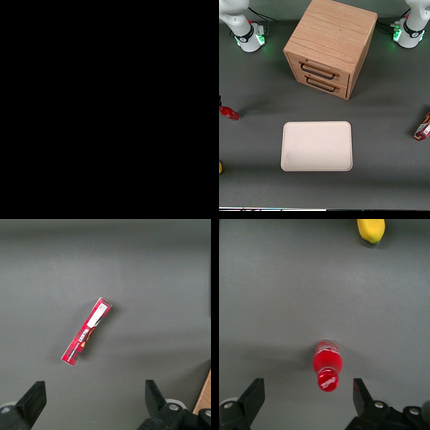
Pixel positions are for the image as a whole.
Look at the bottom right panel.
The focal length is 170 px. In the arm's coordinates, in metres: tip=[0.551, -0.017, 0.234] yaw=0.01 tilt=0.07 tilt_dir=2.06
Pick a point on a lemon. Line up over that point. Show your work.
Lemon: pixel (371, 229)
Going straight down, the gripper lands at: (317, 340)
Gap right in the picture: about 0.115 m
Gap up in the picture: about 0.230 m
Picture right, in the arm's axes = (cos(yaw), sin(yaw)) = (cos(0.01), sin(0.01)) = (1.000, 0.010)
Picture up, in the arm's axes = (-sin(yaw), cos(yaw)) = (-0.010, 1.000)
Move = gap right * picture right + gap up * picture up = 0.115 * (1.000, 0.010) + 0.230 * (-0.010, 1.000) = (0.113, 0.231) m
Target = tip + move = (0.551, -0.017) + (0.113, 0.231) = (0.664, 0.214) m
Length of the move = sqrt(0.113^2 + 0.231^2) = 0.257 m
Lined up before the move (within 0.02 m)? 0.257 >= 0.02, so no
